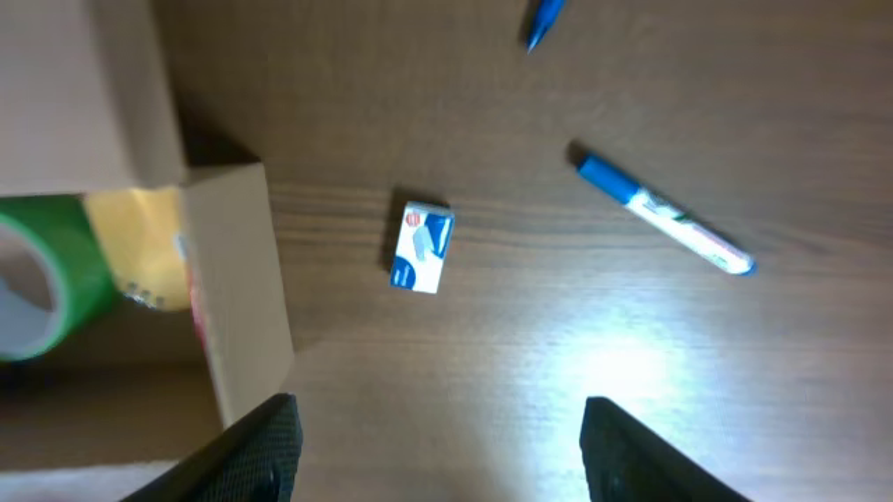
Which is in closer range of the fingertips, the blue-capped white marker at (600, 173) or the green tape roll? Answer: the blue-capped white marker
